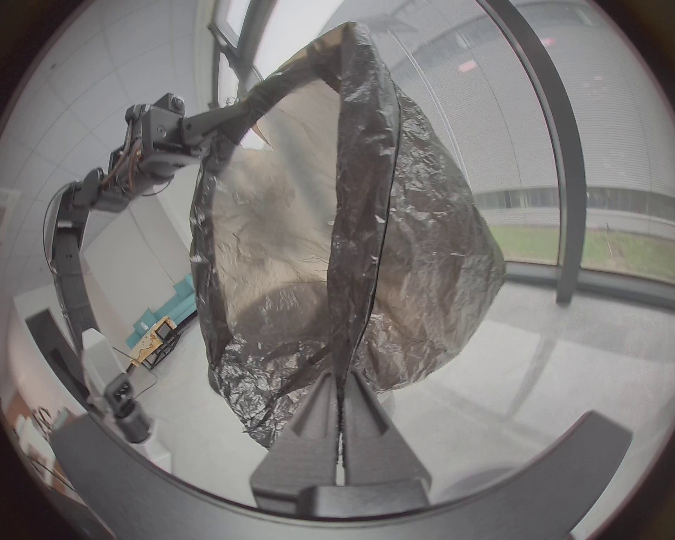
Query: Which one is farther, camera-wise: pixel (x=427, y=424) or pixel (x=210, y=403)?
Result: pixel (x=210, y=403)
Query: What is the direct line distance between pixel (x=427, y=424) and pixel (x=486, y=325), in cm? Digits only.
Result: 37.9
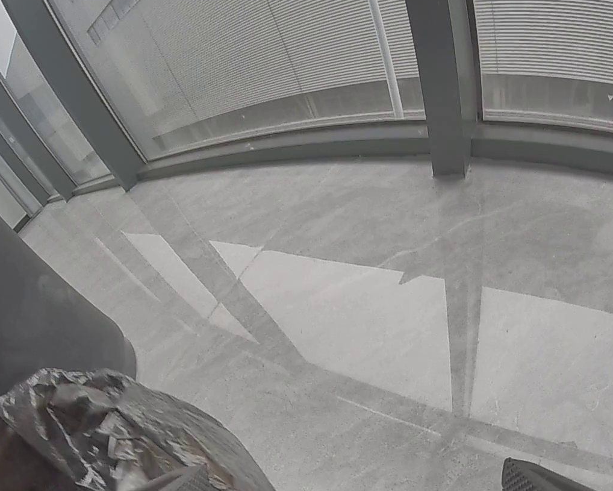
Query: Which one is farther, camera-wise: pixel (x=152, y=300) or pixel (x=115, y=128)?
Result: pixel (x=115, y=128)
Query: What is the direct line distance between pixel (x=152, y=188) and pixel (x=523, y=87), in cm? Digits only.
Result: 130.2
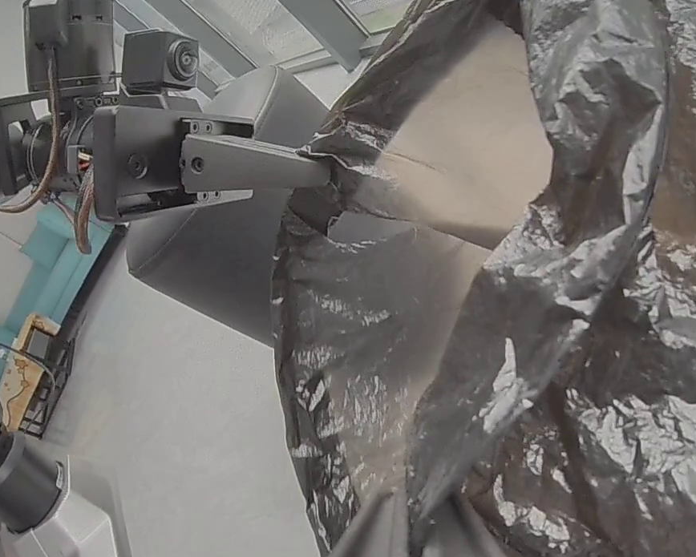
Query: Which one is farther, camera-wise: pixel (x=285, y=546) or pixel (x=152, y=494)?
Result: pixel (x=152, y=494)
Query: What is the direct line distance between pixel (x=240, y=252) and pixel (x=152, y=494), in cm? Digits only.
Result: 108.8
